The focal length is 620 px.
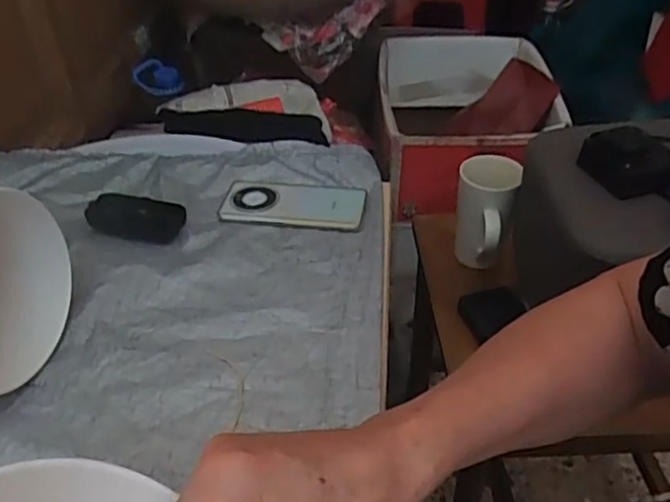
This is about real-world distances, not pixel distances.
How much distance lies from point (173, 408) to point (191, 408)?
0.01 metres

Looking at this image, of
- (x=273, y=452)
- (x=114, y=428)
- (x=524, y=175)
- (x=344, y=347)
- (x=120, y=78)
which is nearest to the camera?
(x=273, y=452)

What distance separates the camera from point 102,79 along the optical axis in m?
1.27

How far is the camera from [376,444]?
0.912ft

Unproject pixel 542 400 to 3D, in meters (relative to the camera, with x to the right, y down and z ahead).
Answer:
(0.111, 0.081, 0.336)

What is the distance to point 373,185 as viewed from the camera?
2.459 ft

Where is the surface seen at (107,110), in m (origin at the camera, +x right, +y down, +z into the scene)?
(-0.456, -0.281, 1.247)

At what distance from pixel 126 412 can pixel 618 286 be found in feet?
1.23

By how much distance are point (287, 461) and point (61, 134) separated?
3.690ft

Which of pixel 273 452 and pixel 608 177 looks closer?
pixel 273 452

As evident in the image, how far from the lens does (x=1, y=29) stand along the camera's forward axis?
1.03 m

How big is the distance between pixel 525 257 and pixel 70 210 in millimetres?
577

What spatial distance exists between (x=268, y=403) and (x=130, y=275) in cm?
20.7

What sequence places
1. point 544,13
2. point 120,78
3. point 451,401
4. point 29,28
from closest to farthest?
point 451,401
point 29,28
point 120,78
point 544,13

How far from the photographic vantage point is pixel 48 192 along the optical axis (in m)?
0.71

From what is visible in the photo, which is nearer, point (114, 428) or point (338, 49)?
point (114, 428)

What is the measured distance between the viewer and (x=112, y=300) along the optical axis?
1.920 ft

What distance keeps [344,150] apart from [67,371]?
43.8 centimetres

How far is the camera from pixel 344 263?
2.086ft

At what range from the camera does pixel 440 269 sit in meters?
0.93

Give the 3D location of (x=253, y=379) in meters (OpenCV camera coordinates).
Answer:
(-0.069, 0.108, 0.516)

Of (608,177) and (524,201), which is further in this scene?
(524,201)

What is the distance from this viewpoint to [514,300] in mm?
844
